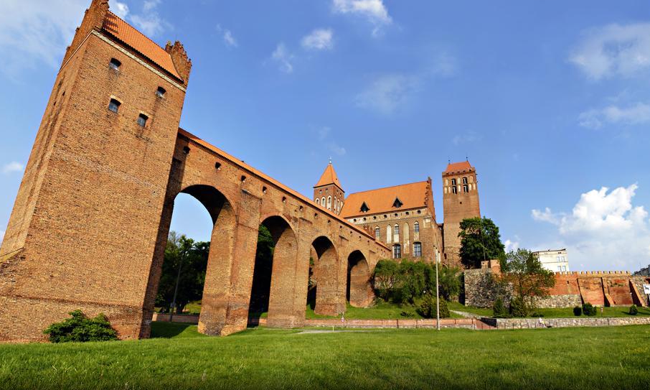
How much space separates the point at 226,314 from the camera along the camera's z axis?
940 inches

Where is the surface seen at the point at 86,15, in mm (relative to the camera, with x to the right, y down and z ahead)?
(-13218, -9948, 20691)

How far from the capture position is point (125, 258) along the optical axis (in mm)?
17958

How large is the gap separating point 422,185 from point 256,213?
133 ft

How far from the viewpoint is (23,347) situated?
9.77 metres

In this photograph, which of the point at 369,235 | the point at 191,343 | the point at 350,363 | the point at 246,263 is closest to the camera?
the point at 350,363

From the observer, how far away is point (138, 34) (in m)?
22.9

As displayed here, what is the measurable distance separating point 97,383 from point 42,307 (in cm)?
1135

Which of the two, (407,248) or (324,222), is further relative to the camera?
(407,248)

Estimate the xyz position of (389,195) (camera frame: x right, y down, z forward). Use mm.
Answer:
(11133, 133, 64341)

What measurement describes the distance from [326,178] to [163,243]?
49084 mm

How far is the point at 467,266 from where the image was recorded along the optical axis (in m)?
56.7

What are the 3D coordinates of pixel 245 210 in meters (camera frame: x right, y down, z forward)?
(-5.59, 1.06, 26.38)

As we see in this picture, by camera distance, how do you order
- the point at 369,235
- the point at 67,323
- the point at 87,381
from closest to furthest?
the point at 87,381, the point at 67,323, the point at 369,235

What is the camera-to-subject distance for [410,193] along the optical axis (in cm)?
6215

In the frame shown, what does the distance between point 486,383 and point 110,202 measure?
17.3 m

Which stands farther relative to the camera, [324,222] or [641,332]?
[324,222]

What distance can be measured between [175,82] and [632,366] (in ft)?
77.1

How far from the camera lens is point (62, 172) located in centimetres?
1620

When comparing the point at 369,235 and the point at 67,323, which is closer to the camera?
the point at 67,323

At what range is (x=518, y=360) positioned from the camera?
8490mm

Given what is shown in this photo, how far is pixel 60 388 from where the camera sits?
5964mm

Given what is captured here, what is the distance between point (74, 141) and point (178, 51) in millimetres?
9882
